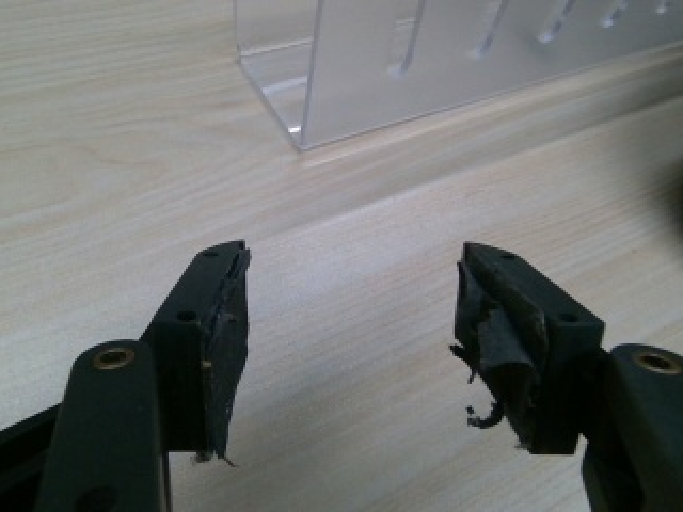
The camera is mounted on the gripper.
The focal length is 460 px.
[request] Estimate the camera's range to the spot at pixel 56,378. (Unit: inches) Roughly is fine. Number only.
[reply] 5
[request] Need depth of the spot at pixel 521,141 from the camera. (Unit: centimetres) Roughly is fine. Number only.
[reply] 21
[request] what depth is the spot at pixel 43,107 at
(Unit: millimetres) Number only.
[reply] 175
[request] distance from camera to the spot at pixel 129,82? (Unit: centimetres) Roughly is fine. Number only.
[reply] 19
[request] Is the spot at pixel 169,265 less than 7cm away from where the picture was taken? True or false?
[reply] false
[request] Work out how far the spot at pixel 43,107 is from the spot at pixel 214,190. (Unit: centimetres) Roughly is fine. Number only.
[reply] 8
